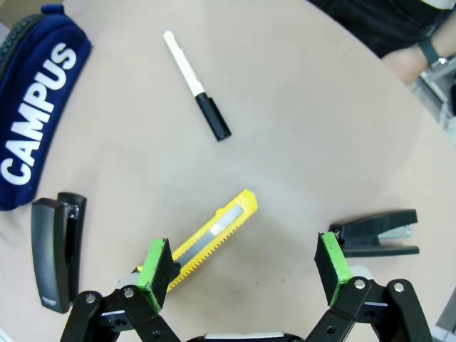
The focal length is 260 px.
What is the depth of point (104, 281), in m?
0.227
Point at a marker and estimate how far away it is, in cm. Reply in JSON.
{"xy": [196, 85], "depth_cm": 25.1}
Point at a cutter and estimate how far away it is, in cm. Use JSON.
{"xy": [213, 239], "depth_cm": 23.9}
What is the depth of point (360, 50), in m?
0.287
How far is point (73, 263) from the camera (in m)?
0.216
